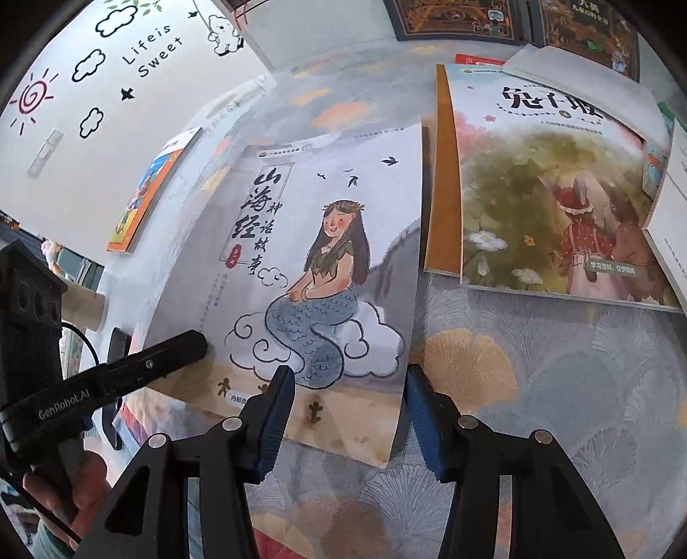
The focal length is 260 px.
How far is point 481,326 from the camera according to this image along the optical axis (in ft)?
0.363

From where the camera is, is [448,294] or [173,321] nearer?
[448,294]

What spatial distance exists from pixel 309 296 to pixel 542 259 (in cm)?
12.1

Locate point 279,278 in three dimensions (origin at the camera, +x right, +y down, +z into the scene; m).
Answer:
(-0.040, -0.015, 0.156)

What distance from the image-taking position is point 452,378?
109mm

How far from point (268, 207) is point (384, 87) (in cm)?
17.6

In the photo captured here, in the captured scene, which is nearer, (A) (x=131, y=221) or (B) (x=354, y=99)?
(B) (x=354, y=99)

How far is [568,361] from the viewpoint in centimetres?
8.8

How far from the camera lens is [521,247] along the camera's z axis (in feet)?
0.338

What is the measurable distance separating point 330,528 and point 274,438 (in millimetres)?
81

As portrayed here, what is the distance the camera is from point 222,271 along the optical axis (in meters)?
0.171

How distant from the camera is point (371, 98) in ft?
0.646

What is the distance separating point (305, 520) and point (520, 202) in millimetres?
206

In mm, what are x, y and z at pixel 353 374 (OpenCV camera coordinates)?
(3, 33, 121)

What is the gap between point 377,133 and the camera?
17.4 cm

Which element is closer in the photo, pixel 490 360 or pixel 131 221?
pixel 490 360

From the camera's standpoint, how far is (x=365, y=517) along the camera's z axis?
101mm

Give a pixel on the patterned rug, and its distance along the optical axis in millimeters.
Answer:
(537, 366), 95 millimeters
